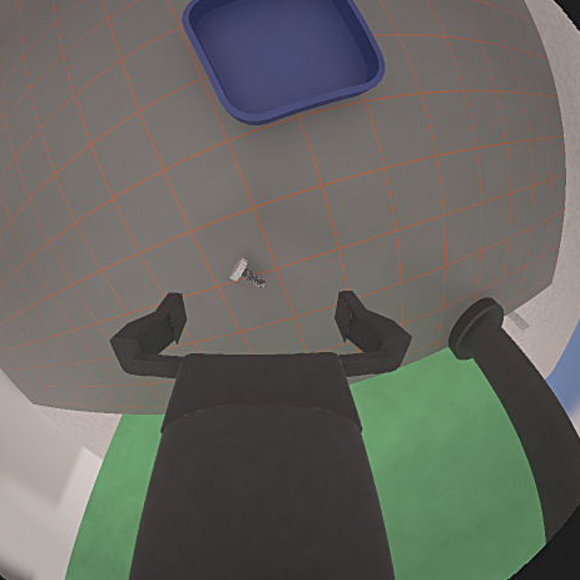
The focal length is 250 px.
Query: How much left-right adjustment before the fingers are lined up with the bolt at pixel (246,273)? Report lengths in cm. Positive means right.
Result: -1.1
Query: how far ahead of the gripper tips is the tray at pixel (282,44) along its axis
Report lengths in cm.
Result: 5.1
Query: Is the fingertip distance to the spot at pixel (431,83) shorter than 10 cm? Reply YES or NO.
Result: NO
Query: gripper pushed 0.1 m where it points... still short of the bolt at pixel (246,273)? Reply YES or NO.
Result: NO
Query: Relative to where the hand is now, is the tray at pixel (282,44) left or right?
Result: right
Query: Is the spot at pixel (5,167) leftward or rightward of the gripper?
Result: left
